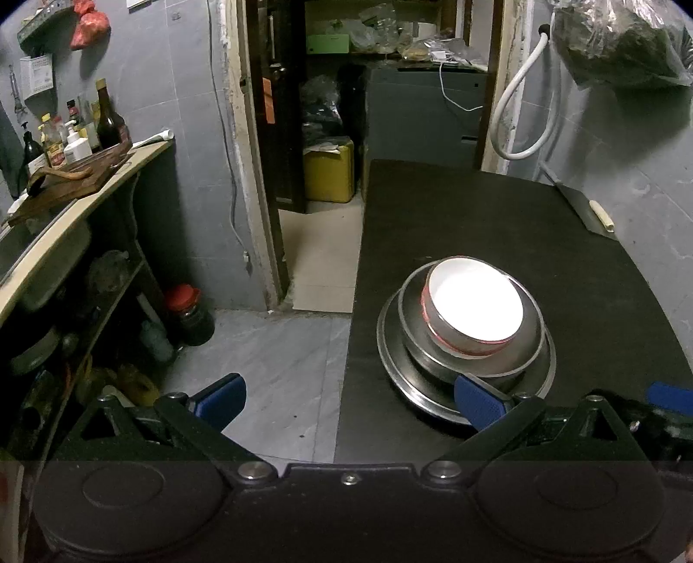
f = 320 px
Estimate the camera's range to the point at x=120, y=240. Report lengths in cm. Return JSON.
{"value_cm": 88.9}
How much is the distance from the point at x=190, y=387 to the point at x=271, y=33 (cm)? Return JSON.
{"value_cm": 158.7}
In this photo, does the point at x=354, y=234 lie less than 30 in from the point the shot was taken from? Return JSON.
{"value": false}
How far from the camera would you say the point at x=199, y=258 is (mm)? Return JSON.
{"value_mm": 1111}
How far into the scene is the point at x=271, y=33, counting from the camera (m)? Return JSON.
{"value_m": 1.107}
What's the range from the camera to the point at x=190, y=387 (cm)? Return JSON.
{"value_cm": 105.6}
